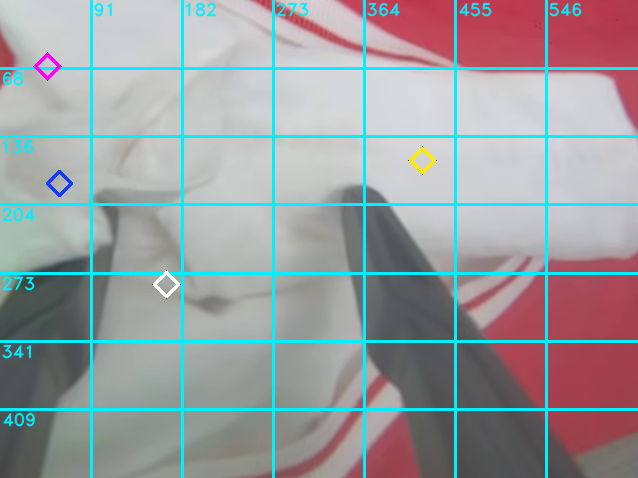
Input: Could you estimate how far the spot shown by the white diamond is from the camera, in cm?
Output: 10.9 centimetres, roughly.
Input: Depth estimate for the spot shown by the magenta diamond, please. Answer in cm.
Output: Around 9.7 centimetres.
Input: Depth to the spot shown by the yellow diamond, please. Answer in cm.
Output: Somewhere near 12.1 centimetres.
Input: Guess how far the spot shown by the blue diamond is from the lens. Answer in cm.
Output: 9.0 centimetres or so.
